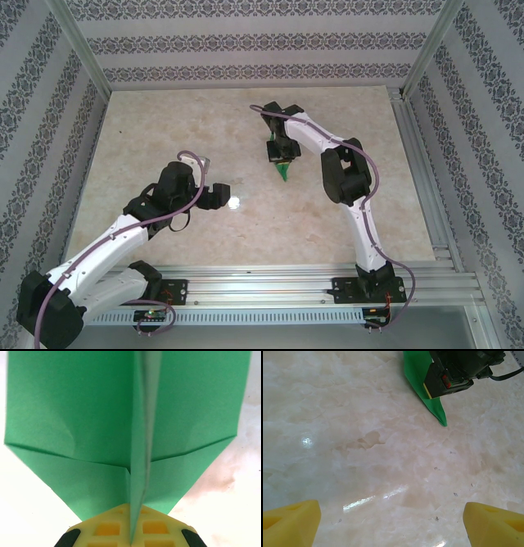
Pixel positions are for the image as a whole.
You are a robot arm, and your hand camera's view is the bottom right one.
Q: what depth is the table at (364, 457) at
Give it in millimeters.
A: About 253mm from the camera.
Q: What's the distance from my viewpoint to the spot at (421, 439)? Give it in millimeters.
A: I'd estimate 300mm.
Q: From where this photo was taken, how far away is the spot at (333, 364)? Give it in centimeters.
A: Depth: 28.9cm.
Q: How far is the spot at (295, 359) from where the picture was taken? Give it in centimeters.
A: I'd estimate 26.7cm.
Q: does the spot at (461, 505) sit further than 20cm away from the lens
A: yes
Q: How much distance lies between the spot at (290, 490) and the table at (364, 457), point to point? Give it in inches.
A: I get 4.3in.
